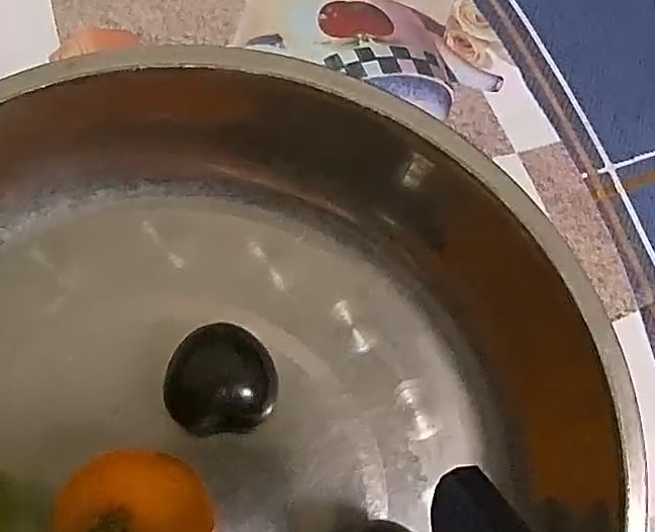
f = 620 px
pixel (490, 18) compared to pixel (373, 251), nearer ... pixel (373, 251)
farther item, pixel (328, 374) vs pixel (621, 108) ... pixel (621, 108)
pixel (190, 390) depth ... 5.4 inches
